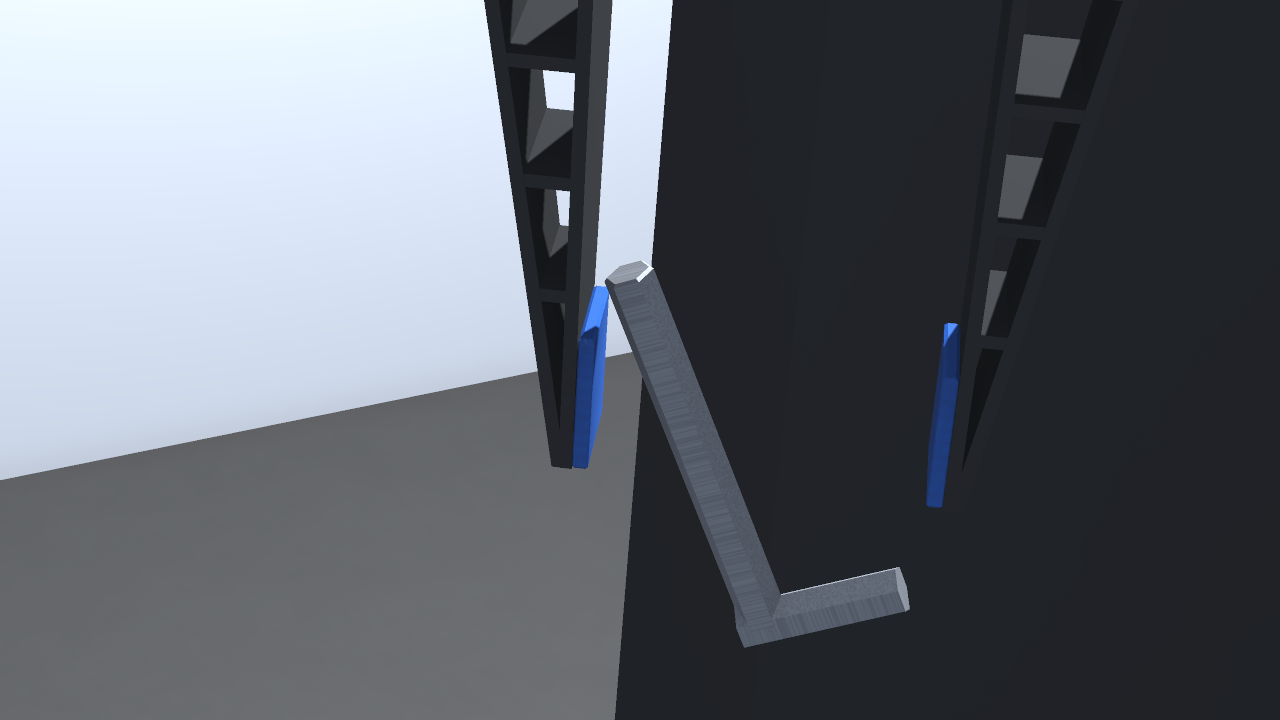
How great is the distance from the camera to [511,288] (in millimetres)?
2753

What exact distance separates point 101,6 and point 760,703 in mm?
1640

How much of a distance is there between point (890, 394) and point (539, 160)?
0.498 m

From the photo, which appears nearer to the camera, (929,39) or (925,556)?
(929,39)

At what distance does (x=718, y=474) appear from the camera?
1.309 ft

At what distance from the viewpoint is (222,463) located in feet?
8.565

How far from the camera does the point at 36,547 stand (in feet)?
8.064

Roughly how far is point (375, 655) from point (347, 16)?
602 millimetres

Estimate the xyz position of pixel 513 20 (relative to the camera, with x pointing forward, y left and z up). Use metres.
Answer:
(0.365, 0.017, 0.046)

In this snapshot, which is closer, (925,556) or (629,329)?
(629,329)

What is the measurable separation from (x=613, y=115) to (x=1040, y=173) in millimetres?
2352

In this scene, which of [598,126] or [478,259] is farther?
[478,259]

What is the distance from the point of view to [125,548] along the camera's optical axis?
8.093 feet

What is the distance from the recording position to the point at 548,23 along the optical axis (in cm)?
36.9

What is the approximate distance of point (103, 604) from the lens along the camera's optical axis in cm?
238.5

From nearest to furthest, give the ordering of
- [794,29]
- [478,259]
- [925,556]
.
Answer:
[794,29], [925,556], [478,259]

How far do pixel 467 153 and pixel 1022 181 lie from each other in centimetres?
229.4

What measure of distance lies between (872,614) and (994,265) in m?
0.467

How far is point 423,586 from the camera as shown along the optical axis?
96.31 inches

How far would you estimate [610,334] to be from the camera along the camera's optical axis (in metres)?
2.845

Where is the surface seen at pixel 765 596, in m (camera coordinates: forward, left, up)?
(0.408, -0.019, -0.036)

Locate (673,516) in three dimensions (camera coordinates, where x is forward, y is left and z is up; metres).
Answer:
(0.903, -0.011, -0.052)

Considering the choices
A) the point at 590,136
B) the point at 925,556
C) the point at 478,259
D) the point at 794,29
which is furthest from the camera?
the point at 478,259
